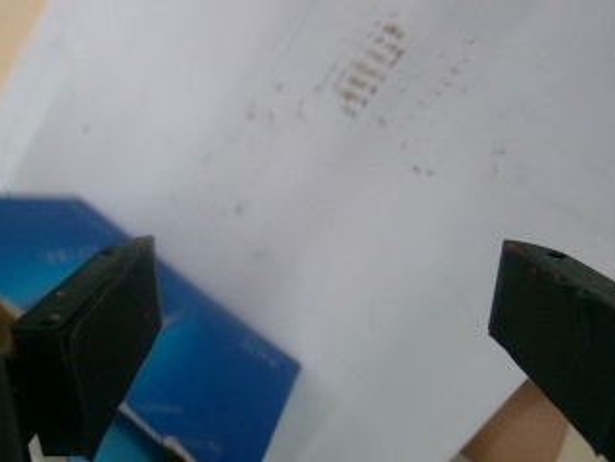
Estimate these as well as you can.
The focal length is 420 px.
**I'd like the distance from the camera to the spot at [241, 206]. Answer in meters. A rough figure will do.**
around 0.34 meters

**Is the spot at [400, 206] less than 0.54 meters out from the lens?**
yes

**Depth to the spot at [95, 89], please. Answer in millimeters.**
around 347 millimeters

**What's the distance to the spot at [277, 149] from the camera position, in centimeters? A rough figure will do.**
around 34 centimeters

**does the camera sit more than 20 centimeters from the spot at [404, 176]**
yes

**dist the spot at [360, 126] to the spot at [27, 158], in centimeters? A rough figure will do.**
around 29 centimeters

